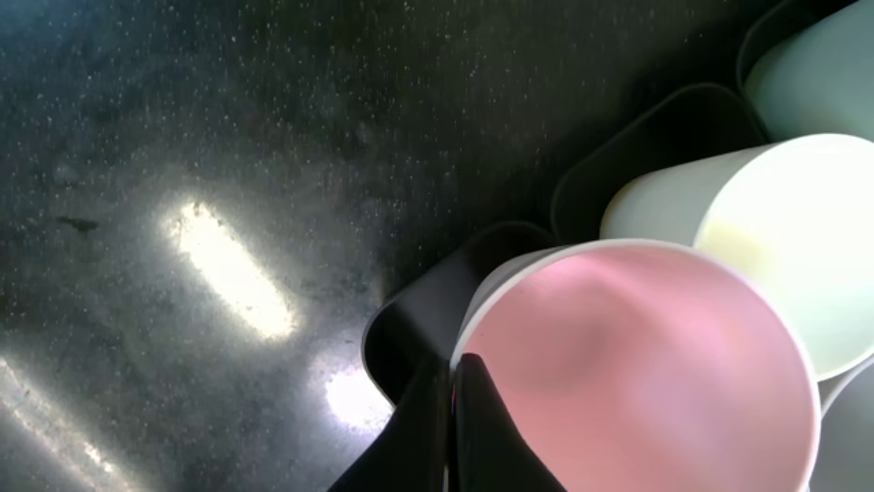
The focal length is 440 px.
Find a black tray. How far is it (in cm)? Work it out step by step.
Position in the image: (699, 125)
Endpoints: (551, 213), (745, 104)
Size in pixels = sqrt((745 - 551)^2 + (213 - 104)^2) = 223 px
Real size: about 9.8 cm
Distance from the camera = focal length * real size / size in pixels = 440 * 9.8 / 223 = 19.3 cm
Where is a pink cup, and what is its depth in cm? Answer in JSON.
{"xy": [678, 428], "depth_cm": 11.7}
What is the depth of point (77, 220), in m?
0.191
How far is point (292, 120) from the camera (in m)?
0.197
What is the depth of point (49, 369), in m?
0.196
